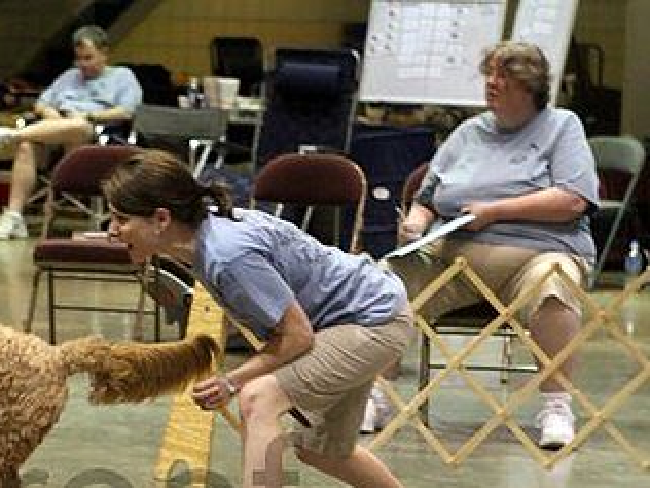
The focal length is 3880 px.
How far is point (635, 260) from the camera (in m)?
23.27
